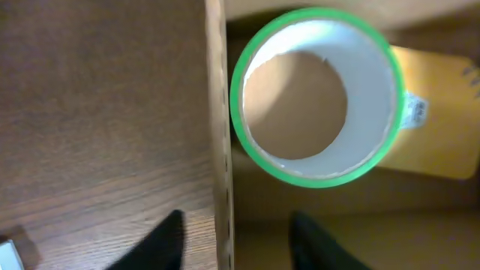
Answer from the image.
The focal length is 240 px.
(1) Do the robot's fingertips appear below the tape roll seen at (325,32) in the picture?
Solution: Yes.
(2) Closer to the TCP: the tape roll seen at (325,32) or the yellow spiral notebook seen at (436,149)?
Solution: The tape roll.
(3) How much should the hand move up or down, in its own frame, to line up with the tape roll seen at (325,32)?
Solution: Up 0.065 m.
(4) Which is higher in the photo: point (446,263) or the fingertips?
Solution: The fingertips.
